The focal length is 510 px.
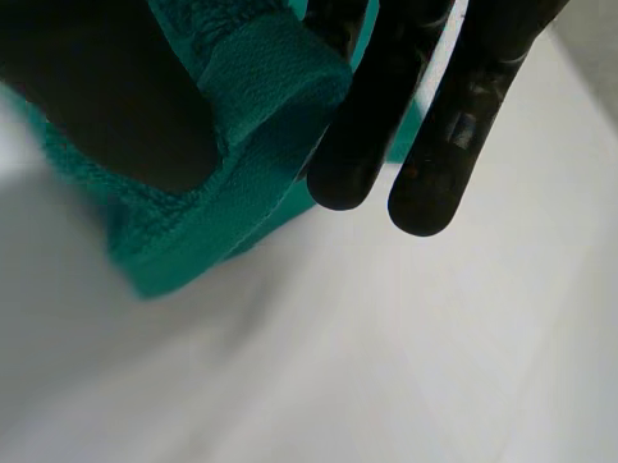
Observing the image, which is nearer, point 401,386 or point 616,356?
point 401,386

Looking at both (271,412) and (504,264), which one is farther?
(504,264)

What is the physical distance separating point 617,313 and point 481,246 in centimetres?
19.4

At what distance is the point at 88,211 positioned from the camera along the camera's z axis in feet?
0.590

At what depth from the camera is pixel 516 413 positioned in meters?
0.308

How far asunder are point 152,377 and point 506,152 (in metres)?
0.339

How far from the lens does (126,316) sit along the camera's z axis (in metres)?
0.178

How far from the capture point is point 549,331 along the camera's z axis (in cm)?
36.5

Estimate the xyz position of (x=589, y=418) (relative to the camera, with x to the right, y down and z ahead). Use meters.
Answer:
(0.192, 0.129, 0.363)

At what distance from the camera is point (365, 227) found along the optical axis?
0.897ft

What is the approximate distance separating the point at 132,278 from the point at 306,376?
87 mm

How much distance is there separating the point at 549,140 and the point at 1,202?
47.0 centimetres

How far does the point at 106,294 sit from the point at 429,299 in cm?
18.0

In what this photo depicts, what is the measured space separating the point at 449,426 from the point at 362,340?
7.0 cm

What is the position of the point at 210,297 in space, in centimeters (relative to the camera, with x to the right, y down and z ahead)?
(-4.0, 2.6, 20.1)

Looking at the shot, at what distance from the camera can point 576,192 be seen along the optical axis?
486mm

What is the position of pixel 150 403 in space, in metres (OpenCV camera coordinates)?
(-0.056, 0.061, 0.175)

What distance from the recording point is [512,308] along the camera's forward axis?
1.121 ft

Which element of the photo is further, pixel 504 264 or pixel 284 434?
pixel 504 264

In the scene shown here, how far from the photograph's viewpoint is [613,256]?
1.603 feet

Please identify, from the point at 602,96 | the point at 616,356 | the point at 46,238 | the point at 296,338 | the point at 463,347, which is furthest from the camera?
the point at 602,96

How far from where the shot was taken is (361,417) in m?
0.231

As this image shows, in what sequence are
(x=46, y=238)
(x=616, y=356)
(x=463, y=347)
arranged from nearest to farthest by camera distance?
(x=46, y=238), (x=463, y=347), (x=616, y=356)
